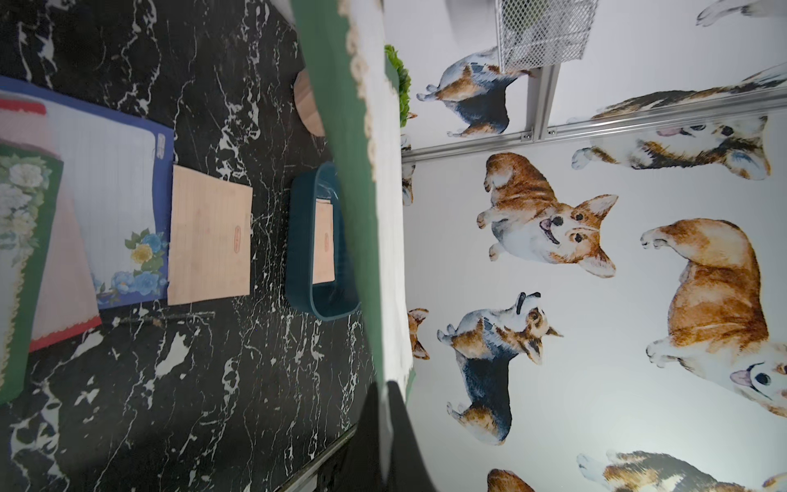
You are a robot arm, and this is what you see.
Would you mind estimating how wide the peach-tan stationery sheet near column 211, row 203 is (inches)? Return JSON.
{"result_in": 3.7}

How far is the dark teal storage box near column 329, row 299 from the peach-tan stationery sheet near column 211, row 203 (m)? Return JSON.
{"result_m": 0.271}

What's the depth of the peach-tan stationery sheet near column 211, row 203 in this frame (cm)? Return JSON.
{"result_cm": 32.7}

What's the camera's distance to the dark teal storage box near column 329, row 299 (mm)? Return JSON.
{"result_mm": 532}

